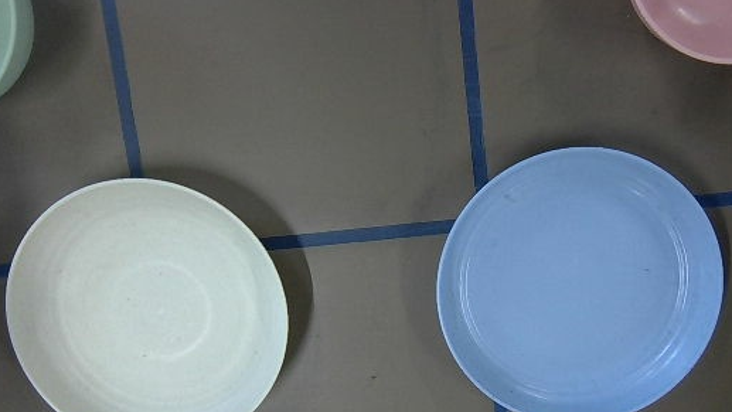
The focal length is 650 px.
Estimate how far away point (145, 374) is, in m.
0.493
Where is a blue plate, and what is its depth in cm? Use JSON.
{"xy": [579, 285], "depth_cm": 48.4}
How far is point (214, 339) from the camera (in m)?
0.488
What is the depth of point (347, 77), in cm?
46.0
